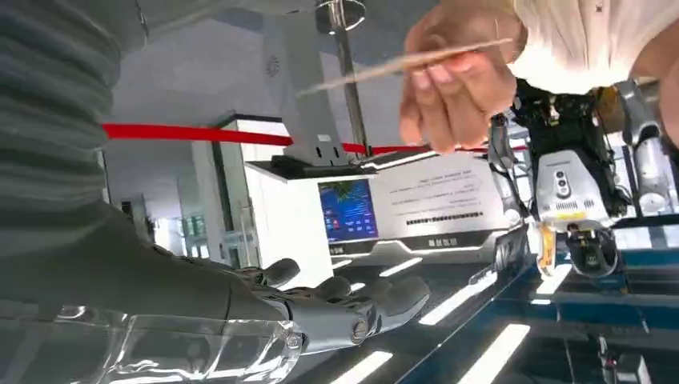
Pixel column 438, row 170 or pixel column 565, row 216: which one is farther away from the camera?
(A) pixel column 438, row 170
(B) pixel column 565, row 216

(A) pixel column 438, row 170

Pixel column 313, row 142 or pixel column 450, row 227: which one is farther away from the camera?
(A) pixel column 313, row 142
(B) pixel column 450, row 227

(B) pixel column 450, row 227

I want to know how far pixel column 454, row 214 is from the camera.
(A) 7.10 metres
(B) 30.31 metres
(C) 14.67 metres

(A) 7.10 metres

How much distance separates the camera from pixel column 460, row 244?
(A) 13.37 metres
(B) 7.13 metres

(B) 7.13 metres

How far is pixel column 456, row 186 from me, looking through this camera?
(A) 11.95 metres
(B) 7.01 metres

(B) 7.01 metres

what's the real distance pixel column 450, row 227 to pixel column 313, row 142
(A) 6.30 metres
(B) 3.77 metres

(A) 6.30 metres

